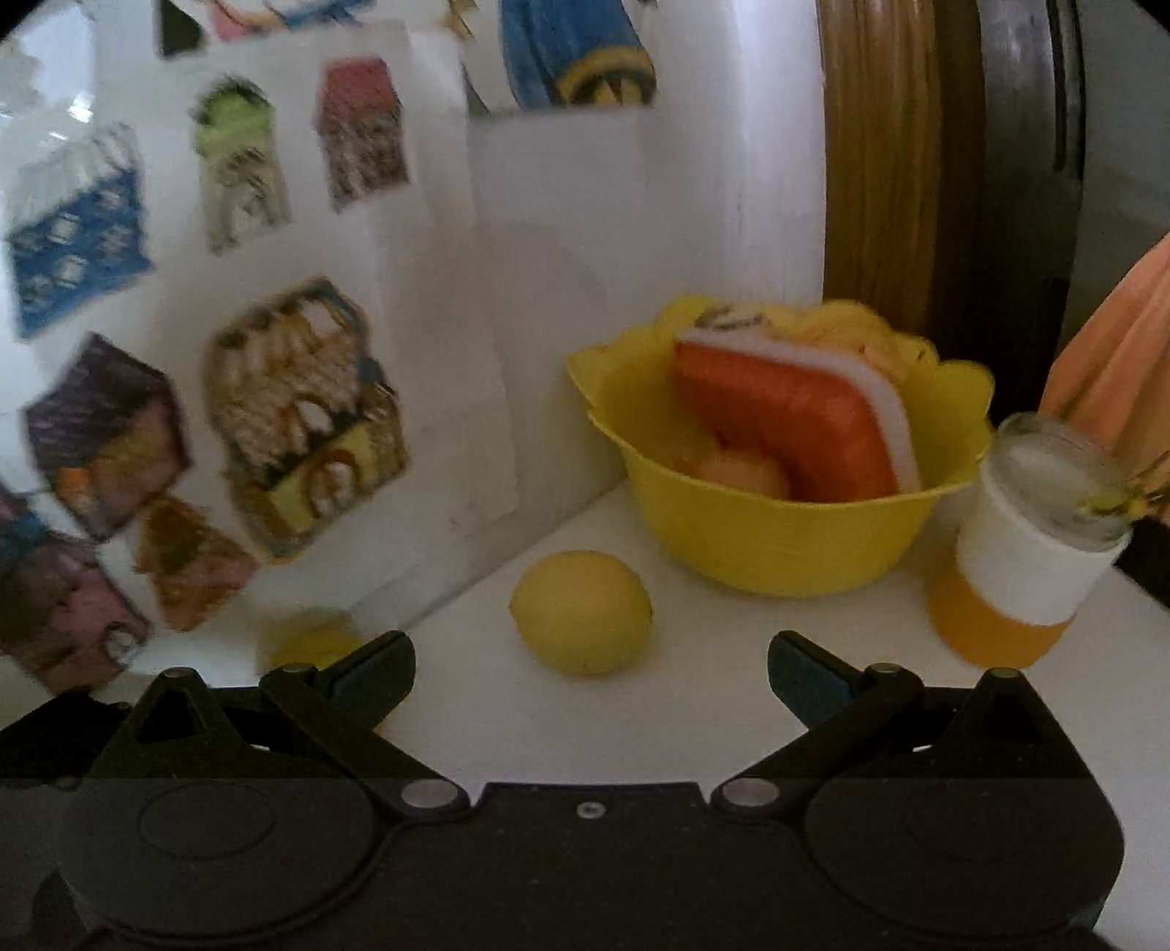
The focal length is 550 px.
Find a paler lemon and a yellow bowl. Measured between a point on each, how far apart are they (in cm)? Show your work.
Paler lemon: at (582, 611), depth ≈ 22.5 cm
Yellow bowl: at (768, 542), depth ≈ 21.3 cm
Difference in the image plane ≈ 8.1 cm
Depth difference = 22.5 - 21.3 = 1.2 cm
Total distance = sqrt(difference in the image plane^2 + depth difference^2) = sqrt(8.1^2 + 1.2^2) = 8.2 cm
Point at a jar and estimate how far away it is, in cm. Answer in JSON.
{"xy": [1024, 557], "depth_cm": 17.0}
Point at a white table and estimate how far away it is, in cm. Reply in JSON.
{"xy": [732, 703], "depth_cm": 22.8}
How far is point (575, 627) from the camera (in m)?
0.23
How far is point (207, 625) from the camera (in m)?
0.18
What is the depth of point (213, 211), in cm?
13.4
